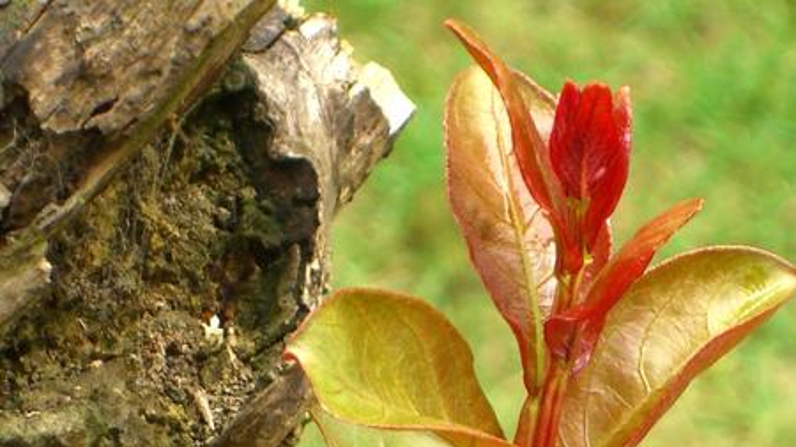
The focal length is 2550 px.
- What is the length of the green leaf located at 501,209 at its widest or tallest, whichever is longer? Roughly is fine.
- approximately 4 cm
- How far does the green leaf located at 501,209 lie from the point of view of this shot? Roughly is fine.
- approximately 29 cm
